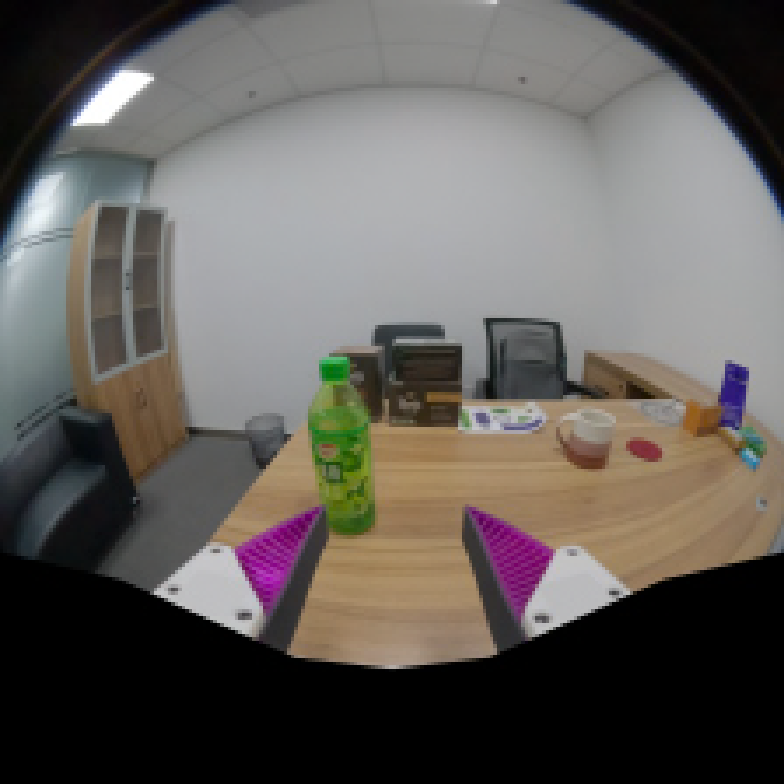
Am I right that the green plastic bottle is wider than 10 cm? Nope.
Need the closer of the white mug and the green plastic bottle to the camera. The green plastic bottle.
Between the white mug near <589, 446> and the green plastic bottle near <337, 421>, what's the distance? About 39.0 cm.
